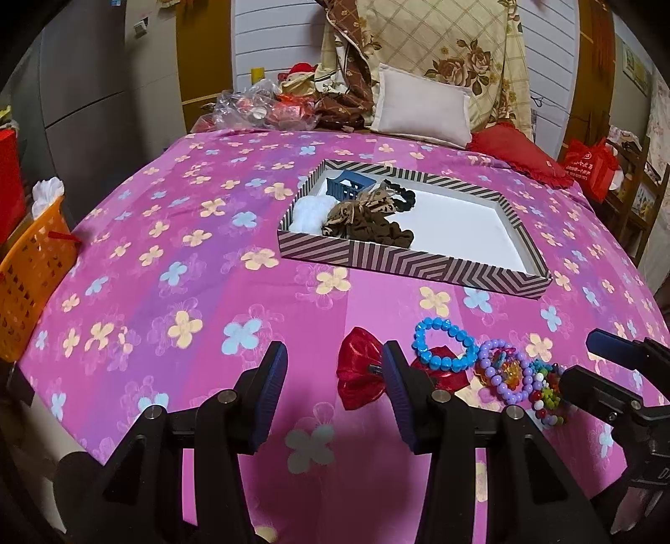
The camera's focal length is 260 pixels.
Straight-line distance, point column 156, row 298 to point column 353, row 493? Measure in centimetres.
Approx. 27.3 centimetres.

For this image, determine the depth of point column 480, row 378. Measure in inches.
Approx. 7.5 inches.

